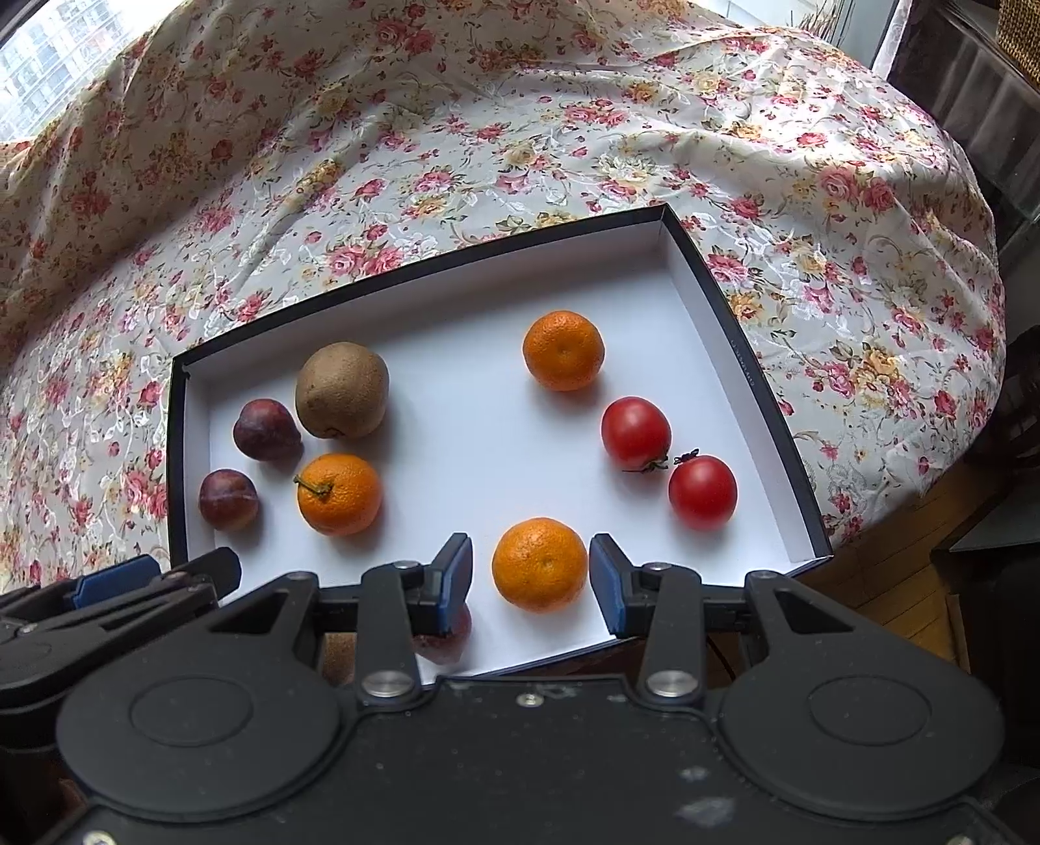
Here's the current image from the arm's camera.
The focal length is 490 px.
Seen from the camera, the plum located at (265, 432) lies at a depth of 238 mm.
For the orange located at (539, 564), the width is 42 mm.
The kiwi located at (344, 383) lies at roughly 226 mm from the camera.
